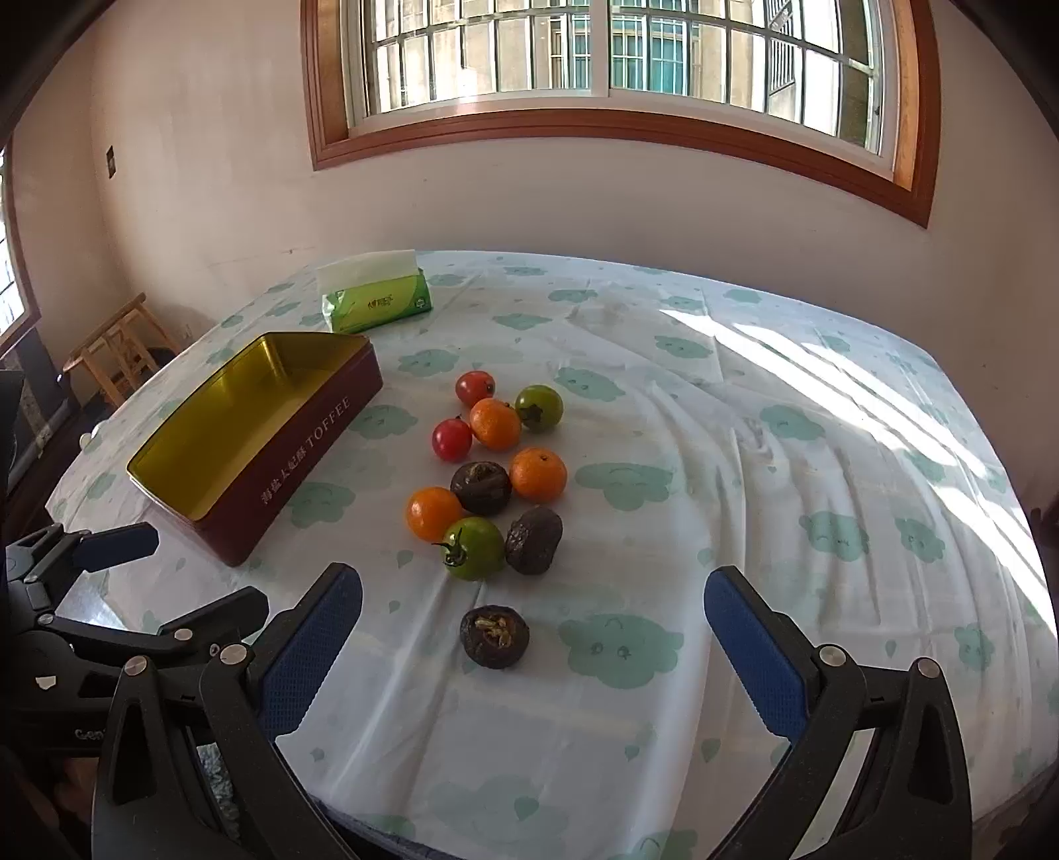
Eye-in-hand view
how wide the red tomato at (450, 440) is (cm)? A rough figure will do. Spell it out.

three centimetres

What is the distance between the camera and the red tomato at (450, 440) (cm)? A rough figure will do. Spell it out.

twenty-nine centimetres

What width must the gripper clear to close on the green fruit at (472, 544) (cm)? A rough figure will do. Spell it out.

four centimetres

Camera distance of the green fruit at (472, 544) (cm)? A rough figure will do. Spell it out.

twenty-one centimetres

